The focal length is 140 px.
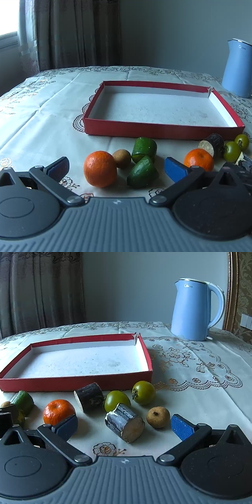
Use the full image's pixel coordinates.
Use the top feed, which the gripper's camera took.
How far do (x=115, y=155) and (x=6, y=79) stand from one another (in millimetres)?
870

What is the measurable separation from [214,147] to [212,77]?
0.562 meters

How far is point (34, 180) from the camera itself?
0.076m

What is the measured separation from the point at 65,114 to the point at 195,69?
1172mm

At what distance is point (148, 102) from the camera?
34.0 centimetres

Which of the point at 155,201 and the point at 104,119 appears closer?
the point at 155,201

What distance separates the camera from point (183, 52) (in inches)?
41.38

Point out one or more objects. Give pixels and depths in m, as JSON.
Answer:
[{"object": "small brown fruit", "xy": [121, 158], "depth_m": 0.181}, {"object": "patterned tablecloth", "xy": [29, 123], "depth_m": 0.267}, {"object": "shallow red box", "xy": [161, 130], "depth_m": 0.224}]

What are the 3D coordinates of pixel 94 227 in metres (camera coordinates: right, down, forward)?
(-0.011, 0.039, 0.044)

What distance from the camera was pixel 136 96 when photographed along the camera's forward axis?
1.197 feet

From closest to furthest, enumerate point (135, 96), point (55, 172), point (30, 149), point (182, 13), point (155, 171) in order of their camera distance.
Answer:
point (55, 172)
point (155, 171)
point (30, 149)
point (135, 96)
point (182, 13)

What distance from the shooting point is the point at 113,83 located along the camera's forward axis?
1.231 ft

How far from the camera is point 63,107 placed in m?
0.323

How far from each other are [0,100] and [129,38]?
117.5 centimetres

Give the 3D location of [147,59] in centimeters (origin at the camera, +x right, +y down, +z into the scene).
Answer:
(20.2, -60.0, 120.9)

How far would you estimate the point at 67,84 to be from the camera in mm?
450

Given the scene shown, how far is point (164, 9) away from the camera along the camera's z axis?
2.949ft

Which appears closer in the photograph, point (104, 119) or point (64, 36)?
point (104, 119)
